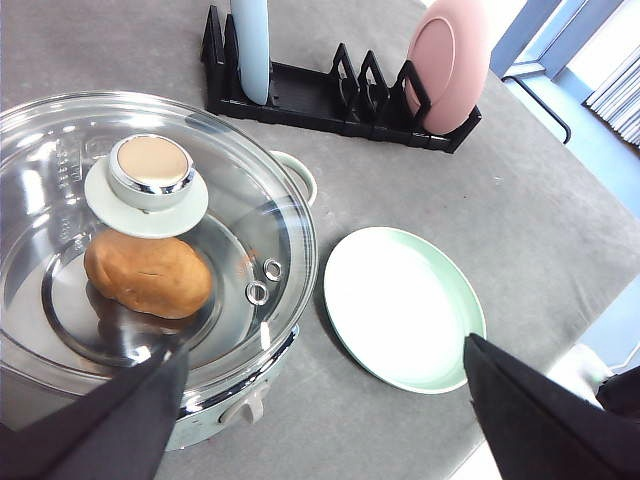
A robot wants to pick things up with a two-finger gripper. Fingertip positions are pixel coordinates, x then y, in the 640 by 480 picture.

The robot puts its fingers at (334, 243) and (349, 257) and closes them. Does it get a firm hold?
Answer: Yes

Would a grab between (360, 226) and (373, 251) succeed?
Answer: Yes

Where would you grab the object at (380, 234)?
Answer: [[335, 238], [354, 257]]

